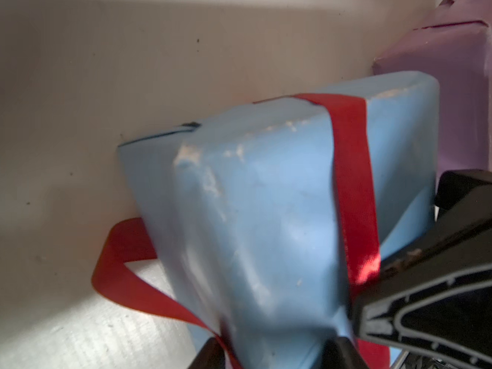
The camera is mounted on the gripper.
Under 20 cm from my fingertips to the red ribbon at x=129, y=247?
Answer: Yes.
